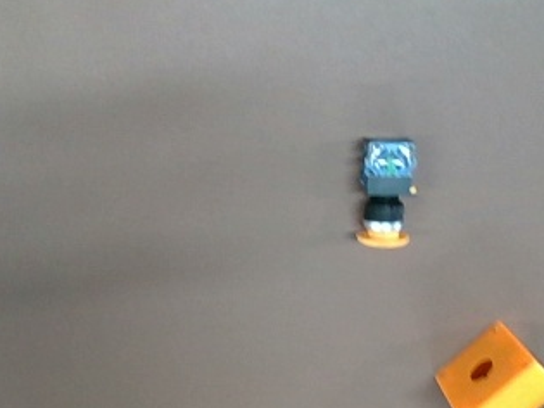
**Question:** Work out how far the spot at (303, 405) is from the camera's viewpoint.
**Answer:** 55.3cm

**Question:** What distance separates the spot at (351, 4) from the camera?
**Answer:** 48.0cm

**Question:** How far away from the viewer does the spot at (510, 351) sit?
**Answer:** 50.0cm

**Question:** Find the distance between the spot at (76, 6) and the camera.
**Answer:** 47.2cm

